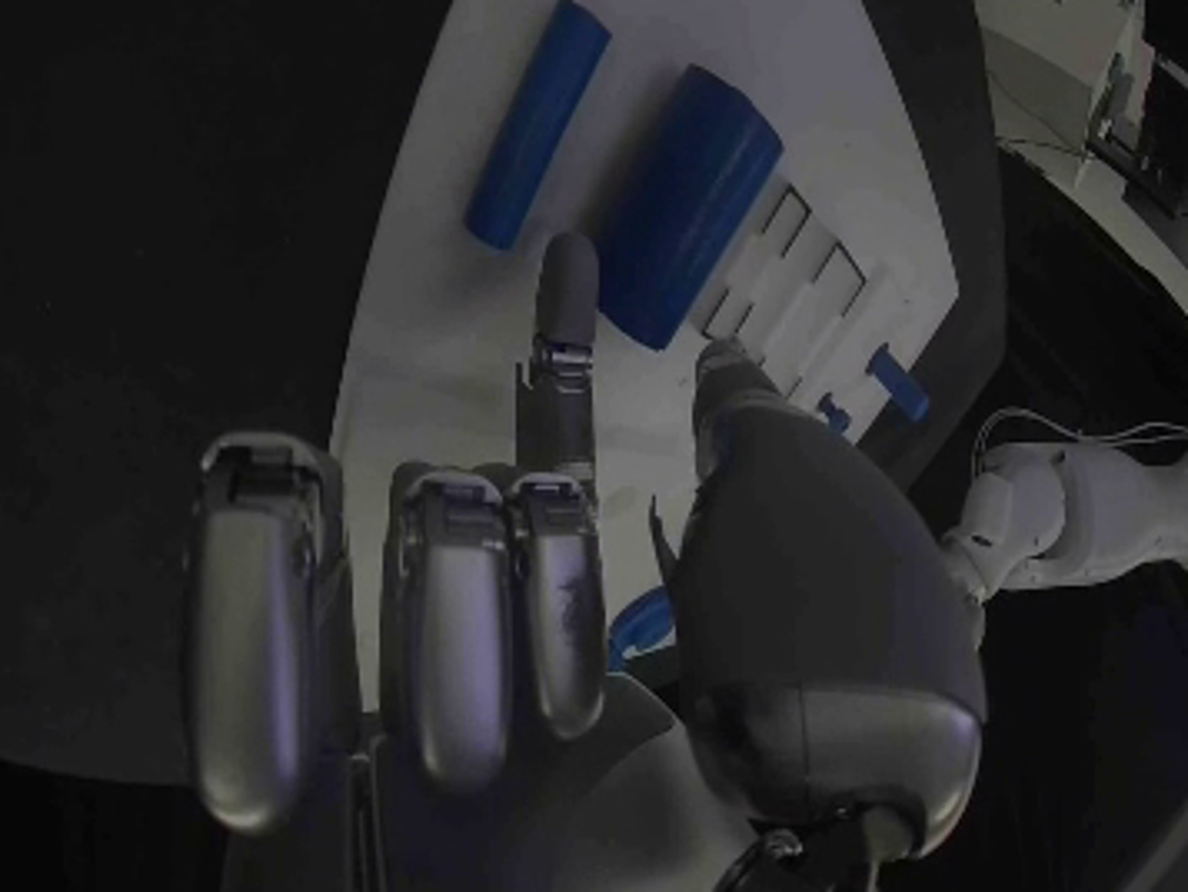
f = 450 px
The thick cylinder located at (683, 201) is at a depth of 11 cm.
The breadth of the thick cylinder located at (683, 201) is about 3 cm.
